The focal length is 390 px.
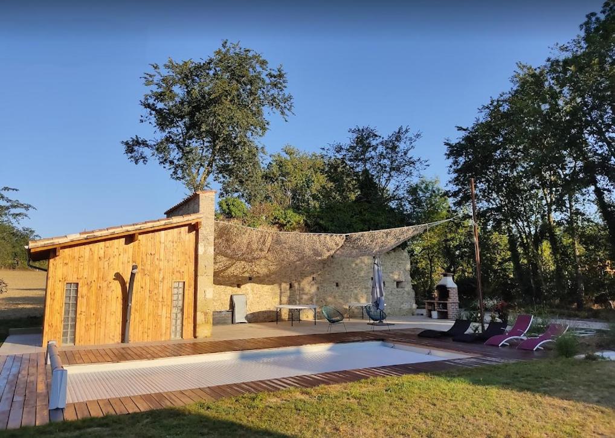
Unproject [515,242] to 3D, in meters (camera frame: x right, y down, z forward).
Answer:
(9.94, 1.12, 18.78)

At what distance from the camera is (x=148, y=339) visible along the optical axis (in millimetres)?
7984

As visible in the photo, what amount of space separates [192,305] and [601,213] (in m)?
16.1

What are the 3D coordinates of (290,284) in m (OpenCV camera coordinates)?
(-0.57, 2.27, 13.55)

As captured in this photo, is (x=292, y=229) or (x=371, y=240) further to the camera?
(x=292, y=229)

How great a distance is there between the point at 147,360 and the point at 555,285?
1739 cm

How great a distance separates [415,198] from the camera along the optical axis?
61.4 feet

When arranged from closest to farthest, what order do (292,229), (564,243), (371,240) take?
(371,240)
(292,229)
(564,243)

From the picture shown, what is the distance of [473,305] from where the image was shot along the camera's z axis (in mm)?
15695

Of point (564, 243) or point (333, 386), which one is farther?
point (564, 243)

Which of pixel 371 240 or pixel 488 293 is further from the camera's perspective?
pixel 488 293

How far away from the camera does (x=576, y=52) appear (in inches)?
618

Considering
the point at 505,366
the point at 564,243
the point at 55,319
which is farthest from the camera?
the point at 564,243

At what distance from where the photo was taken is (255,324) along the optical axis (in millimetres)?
11586

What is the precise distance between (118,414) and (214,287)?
8.46 metres

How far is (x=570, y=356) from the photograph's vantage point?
20.7ft

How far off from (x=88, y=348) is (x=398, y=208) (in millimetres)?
13662

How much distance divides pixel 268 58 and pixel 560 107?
12.4 meters

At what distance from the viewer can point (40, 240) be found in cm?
680

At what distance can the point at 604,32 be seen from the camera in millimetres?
14172

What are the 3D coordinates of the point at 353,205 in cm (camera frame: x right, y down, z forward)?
(185, -53, 1578)

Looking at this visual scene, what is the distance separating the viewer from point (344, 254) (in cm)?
1229

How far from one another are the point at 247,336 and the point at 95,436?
5932 millimetres
